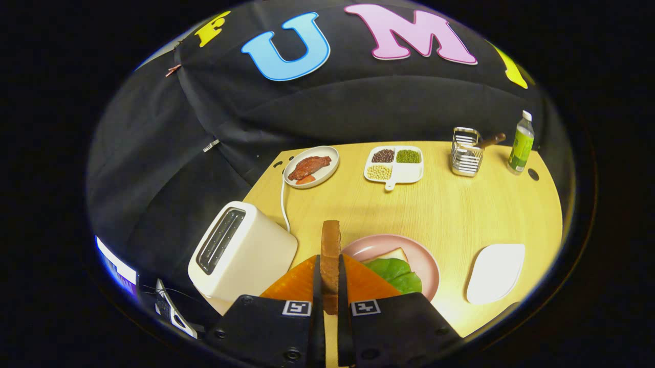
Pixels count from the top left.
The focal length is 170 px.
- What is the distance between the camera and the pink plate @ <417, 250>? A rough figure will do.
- About 0.25 meters
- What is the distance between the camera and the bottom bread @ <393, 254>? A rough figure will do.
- About 0.26 meters
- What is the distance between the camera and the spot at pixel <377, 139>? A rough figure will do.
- About 0.62 meters
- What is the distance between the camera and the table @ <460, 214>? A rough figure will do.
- About 0.28 meters
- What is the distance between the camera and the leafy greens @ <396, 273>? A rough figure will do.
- About 0.21 meters
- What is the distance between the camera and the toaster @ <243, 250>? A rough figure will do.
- About 0.22 meters
